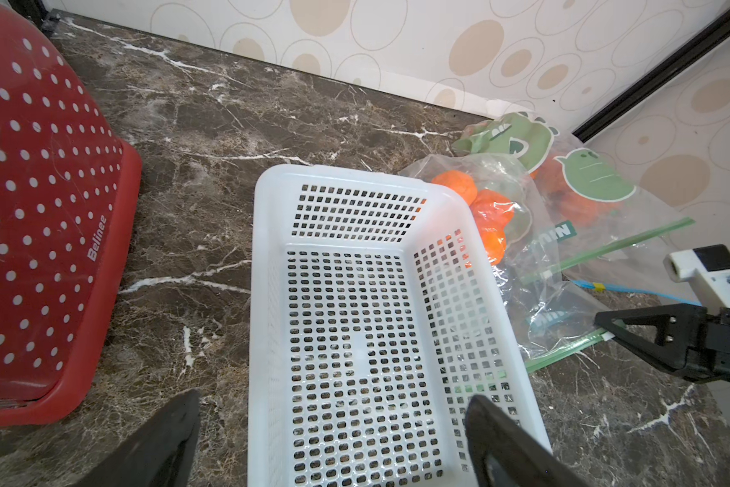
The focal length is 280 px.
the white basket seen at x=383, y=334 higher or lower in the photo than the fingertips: higher
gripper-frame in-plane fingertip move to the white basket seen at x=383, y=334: right: 0.070 m; down: 0.163 m
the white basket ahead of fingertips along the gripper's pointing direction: 0.213 m
